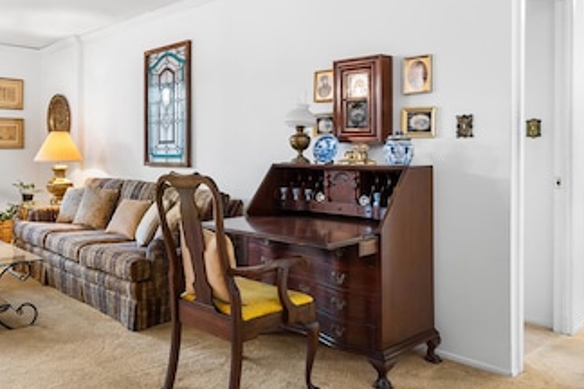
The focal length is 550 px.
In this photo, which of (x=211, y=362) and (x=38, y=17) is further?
(x=38, y=17)

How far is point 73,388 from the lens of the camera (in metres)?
2.62

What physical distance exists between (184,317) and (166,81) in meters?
2.91

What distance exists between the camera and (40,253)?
450 centimetres

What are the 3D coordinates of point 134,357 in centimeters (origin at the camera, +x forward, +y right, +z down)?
(305, -89, 92)

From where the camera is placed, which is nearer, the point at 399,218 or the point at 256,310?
the point at 256,310

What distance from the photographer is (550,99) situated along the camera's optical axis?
382 cm

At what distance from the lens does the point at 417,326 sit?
10.4 ft

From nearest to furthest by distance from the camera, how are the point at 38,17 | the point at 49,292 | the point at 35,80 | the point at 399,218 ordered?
the point at 399,218, the point at 49,292, the point at 38,17, the point at 35,80

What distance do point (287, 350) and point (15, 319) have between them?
184cm

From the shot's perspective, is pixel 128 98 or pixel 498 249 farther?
pixel 128 98

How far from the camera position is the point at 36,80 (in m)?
6.60

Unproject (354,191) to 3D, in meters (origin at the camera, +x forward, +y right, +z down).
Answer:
(3.30, 0.34, -0.02)

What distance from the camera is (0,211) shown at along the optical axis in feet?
20.5

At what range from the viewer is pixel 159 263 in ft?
11.9

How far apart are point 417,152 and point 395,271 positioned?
759mm

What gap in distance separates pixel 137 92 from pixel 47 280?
205 cm

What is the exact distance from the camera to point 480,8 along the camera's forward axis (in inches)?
121

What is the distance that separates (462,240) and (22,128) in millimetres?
5483

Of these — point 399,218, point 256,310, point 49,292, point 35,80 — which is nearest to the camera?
point 256,310

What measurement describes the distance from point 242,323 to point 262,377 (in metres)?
0.60

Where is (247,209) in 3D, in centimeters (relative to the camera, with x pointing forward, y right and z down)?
(350, -29, 9)

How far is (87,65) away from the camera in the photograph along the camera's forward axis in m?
5.99
